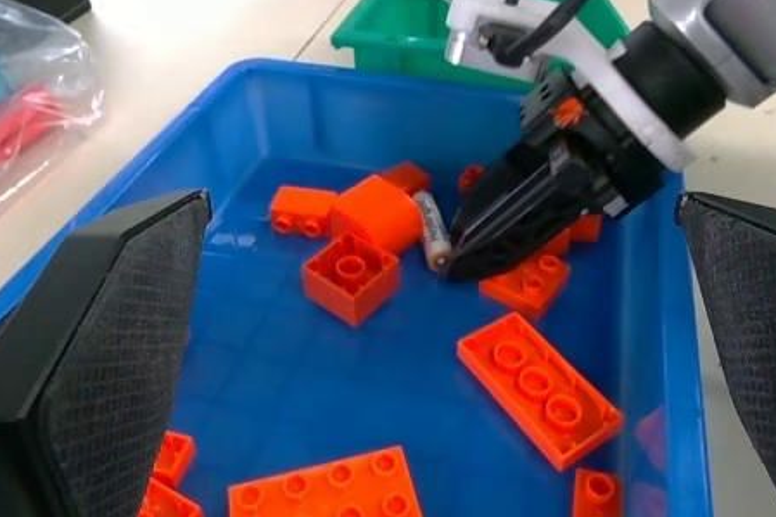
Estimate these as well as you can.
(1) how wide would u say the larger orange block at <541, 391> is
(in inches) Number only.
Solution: 1.1
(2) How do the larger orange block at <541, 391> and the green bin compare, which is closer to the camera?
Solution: larger orange block
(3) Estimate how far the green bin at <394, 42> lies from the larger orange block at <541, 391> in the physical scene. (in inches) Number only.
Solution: 7.9
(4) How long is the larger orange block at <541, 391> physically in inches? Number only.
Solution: 2.3
